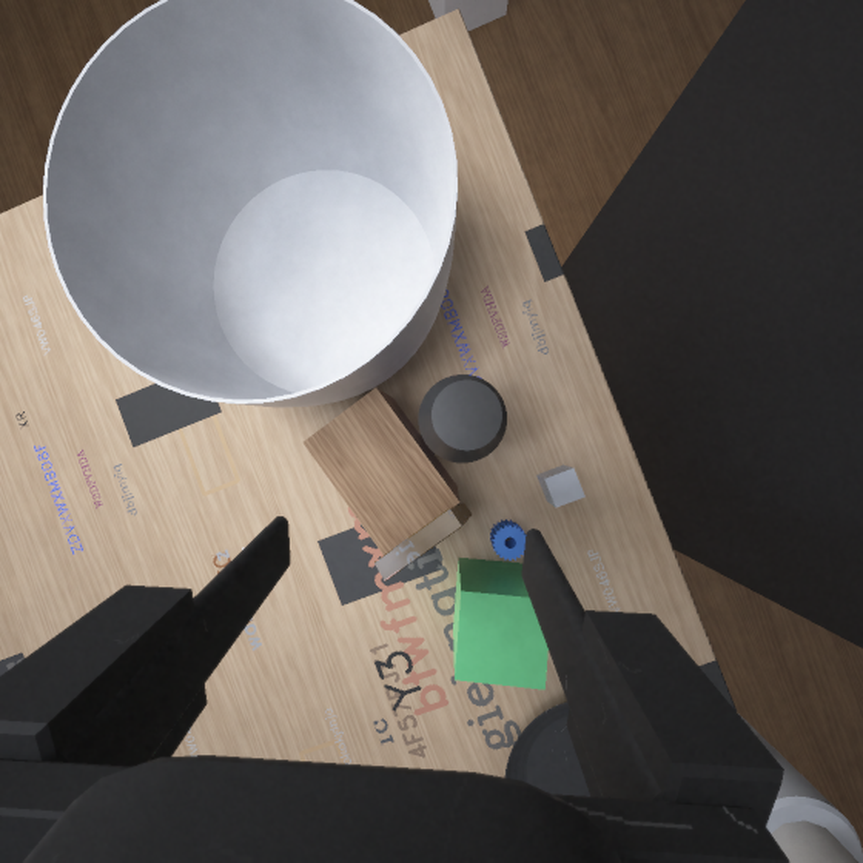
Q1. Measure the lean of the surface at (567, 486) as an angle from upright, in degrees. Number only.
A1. 90

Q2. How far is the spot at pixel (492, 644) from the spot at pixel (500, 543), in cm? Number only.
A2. 6.8

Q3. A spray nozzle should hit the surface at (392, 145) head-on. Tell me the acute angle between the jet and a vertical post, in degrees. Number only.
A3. 81

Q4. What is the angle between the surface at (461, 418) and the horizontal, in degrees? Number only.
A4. 0

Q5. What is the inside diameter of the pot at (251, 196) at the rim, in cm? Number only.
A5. 21.4

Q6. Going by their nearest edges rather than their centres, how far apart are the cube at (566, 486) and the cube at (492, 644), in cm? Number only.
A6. 5.4

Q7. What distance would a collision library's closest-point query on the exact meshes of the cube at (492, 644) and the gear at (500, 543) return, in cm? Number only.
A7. 0.8

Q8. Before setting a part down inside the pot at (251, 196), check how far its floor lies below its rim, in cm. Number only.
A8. 10.8

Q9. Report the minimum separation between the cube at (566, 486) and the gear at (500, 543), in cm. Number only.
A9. 3.0

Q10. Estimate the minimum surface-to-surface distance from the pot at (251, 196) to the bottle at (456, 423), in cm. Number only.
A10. 2.8

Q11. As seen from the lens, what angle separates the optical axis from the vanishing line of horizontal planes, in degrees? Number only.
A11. 87

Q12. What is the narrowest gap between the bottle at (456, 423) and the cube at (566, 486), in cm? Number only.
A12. 5.3

